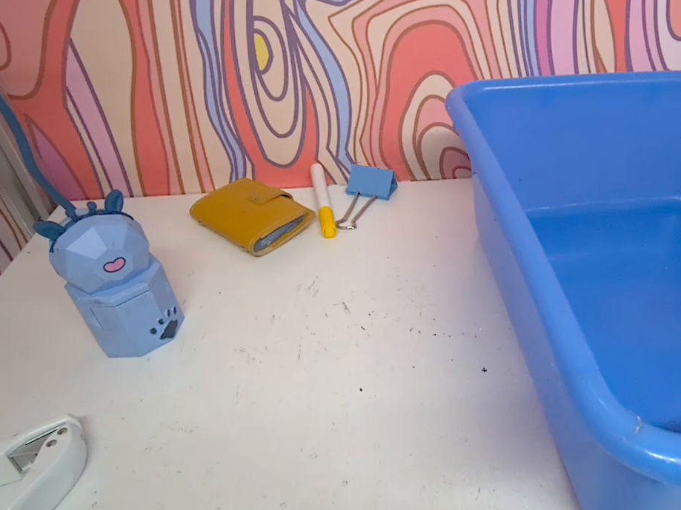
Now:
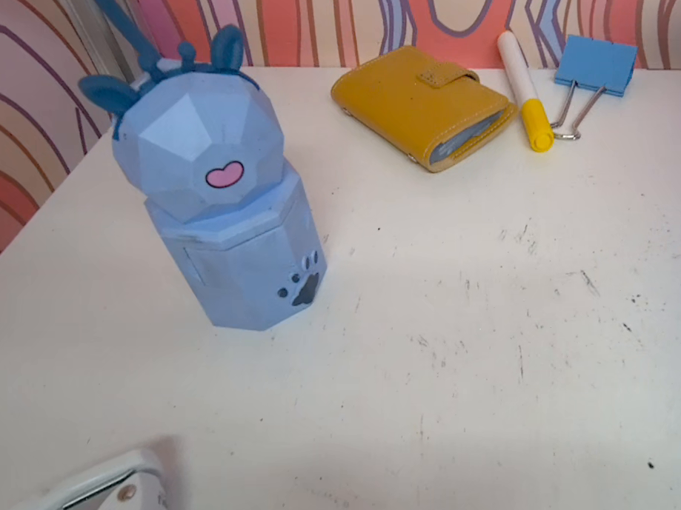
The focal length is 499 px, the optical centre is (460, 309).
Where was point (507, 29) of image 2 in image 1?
[316, 161]
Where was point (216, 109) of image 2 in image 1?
[108, 232]
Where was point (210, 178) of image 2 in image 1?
[106, 267]
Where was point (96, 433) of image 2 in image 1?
[34, 422]
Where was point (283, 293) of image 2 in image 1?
[153, 331]
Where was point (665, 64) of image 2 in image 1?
[427, 176]
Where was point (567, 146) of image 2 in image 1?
[347, 233]
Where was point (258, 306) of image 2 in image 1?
[137, 341]
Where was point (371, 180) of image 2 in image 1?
[217, 265]
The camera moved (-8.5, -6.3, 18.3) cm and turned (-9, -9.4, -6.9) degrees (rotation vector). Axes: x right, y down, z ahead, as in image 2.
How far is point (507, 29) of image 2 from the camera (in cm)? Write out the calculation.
In image 1: (316, 161)
Lens distortion: small, but non-square pixels can throw off triangulation
Depth by eye ≈ 39.3 cm
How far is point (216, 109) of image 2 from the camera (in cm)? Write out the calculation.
In image 1: (108, 232)
Lens distortion: small, but non-square pixels can throw off triangulation
Depth by eye ≈ 17.1 cm
